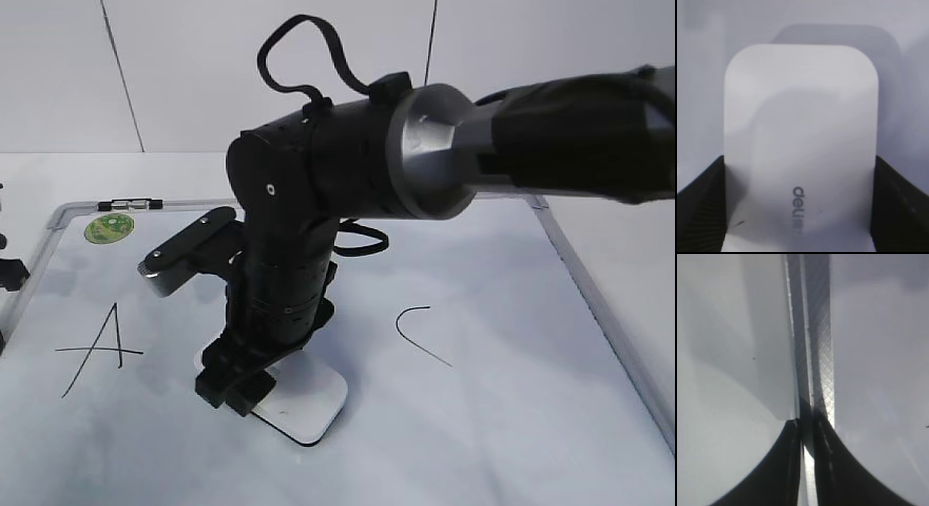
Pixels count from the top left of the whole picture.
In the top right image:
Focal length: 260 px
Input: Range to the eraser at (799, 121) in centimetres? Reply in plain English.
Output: The depth at the eraser at (799, 121) is 10.2 cm.
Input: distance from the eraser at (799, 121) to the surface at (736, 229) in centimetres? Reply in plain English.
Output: The real-world distance between the eraser at (799, 121) and the surface at (736, 229) is approximately 5.1 cm.
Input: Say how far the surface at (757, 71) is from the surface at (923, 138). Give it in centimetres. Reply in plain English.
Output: The distance of the surface at (757, 71) from the surface at (923, 138) is about 8.5 cm.
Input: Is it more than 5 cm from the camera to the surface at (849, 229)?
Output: yes
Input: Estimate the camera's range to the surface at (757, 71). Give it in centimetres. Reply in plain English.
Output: The surface at (757, 71) appears at a camera distance of 10.1 cm.
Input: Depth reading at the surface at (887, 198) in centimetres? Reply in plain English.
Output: The surface at (887, 198) appears at a camera distance of 9.2 cm.
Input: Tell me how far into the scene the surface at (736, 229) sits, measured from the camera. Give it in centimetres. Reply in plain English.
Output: The surface at (736, 229) appears at a camera distance of 10.8 cm.
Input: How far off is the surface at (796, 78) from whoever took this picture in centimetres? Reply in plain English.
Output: Relative to the camera, the surface at (796, 78) sits at a depth of 10.1 cm.
